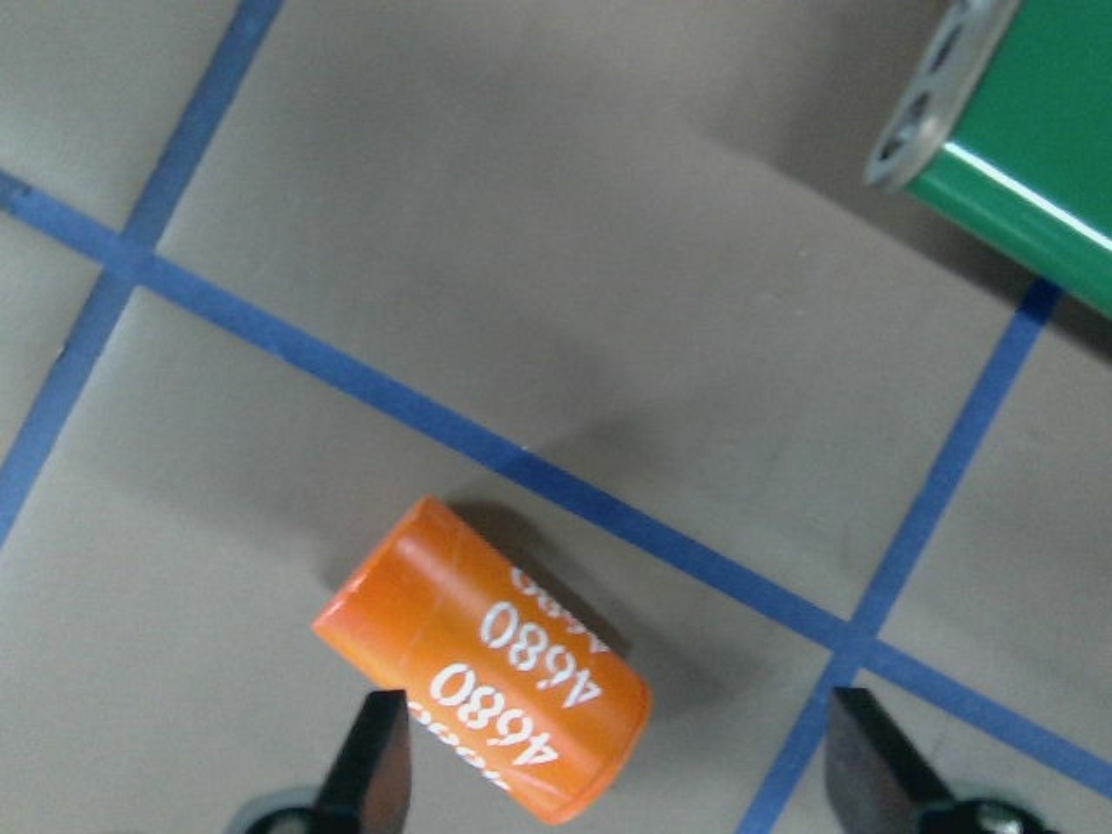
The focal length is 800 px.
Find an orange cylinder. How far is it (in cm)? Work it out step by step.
Location: (508, 678)
Edge pixels: (369, 558), (616, 774)
Size in pixels = sqrt((616 - 369)^2 + (774 - 558)^2) = 328 px
Real size ≈ 8.1 cm
Depth = focal length * real size / size in pixels = 800 * 8.1 / 328 = 19.8 cm
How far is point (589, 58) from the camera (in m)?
0.23
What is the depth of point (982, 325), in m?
0.24
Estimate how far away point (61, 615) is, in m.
0.23
